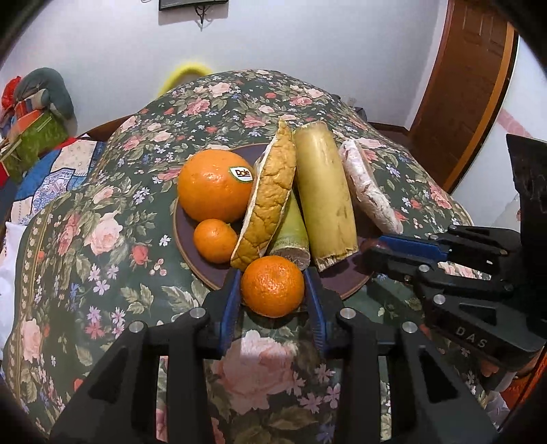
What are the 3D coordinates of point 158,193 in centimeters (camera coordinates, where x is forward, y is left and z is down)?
(19.9, 12.3, -2.8)

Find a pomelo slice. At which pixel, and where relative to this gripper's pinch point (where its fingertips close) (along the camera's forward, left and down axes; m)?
[370, 186], offset (0.021, -0.076, -0.061)

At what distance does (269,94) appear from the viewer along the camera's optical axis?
459 mm

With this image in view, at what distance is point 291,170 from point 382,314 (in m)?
0.126

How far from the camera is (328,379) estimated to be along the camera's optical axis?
10.2 cm

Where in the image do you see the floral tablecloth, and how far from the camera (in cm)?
(102,239), 14.6 cm

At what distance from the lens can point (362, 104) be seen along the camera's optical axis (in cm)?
155.1

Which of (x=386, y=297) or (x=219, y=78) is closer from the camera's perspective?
(x=386, y=297)

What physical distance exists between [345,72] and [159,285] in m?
1.774

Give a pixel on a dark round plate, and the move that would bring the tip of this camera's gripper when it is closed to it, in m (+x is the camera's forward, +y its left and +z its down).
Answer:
(191, 252), offset (0.017, 0.061, -0.010)

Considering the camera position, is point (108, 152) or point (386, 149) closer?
point (386, 149)

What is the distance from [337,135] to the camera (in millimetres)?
333

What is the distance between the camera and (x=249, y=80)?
1.537 feet

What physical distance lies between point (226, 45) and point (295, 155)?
1.336 metres

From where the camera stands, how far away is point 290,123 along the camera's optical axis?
358 mm

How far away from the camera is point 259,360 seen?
11.3cm

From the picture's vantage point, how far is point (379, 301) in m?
0.142

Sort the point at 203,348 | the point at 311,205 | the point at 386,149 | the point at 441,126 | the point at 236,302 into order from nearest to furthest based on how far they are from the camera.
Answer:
the point at 203,348
the point at 236,302
the point at 311,205
the point at 386,149
the point at 441,126

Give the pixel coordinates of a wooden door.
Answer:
(471,79)

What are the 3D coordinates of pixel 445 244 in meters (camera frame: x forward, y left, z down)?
(0.120, -0.131, 0.018)

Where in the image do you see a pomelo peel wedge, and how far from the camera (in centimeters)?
(269, 198), 12.3 centimeters

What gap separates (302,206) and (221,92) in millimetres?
427

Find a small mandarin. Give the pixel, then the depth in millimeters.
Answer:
[215,240], 135 millimeters
